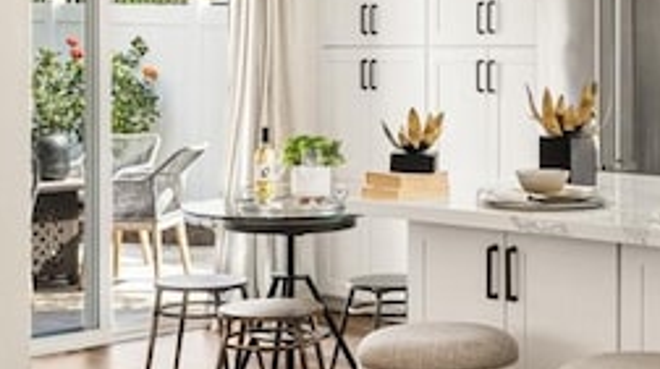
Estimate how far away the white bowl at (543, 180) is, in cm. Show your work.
Opposite edges: (517, 180), (567, 184)
Real span: about 13.2 cm
Span in pixels = sqrt((567 - 517)^2 + (184 - 180)^2) = 50 px
Focal length: about 1390 px
Depth = focal length * real span / span in pixels = 1390 * 13.2 / 50 = 367.0 cm
